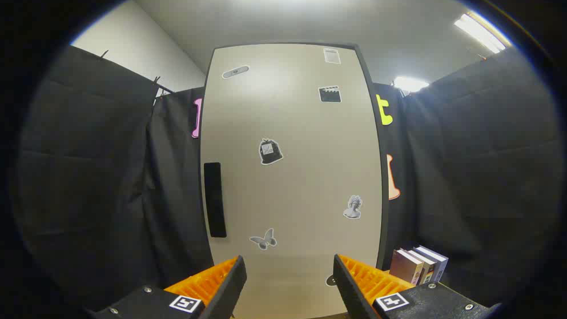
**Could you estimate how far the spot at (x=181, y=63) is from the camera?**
about 158 centimetres

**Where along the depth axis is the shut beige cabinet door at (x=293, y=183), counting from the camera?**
about 31 centimetres

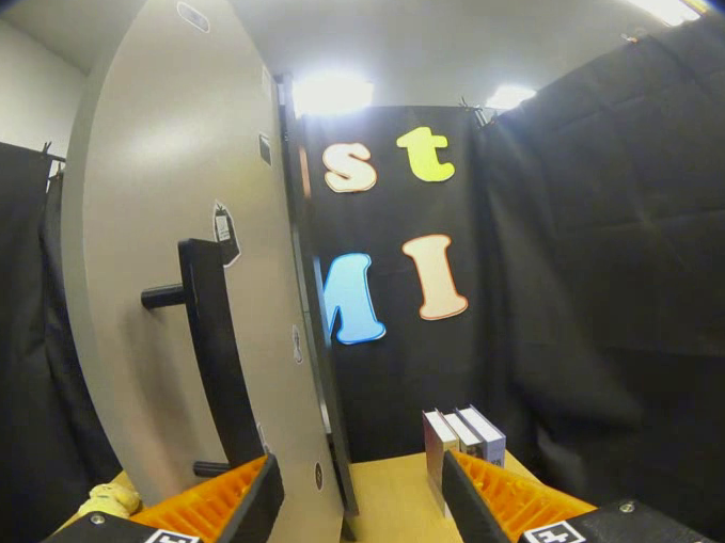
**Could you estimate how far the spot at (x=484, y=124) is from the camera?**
about 120 centimetres

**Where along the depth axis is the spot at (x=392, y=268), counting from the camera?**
about 108 centimetres

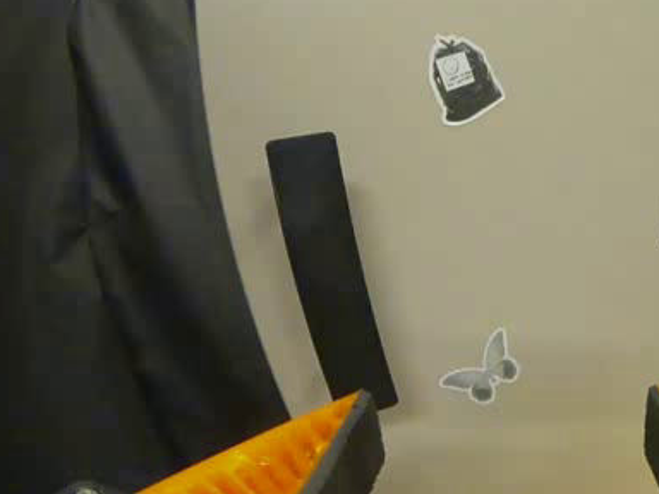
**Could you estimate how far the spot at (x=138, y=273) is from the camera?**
about 105 centimetres

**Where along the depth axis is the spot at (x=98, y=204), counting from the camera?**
about 108 centimetres

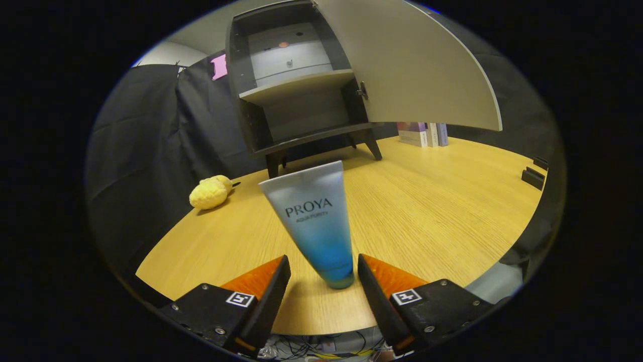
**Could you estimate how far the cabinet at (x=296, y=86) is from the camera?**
about 38 centimetres

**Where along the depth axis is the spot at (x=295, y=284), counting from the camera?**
about 14 centimetres

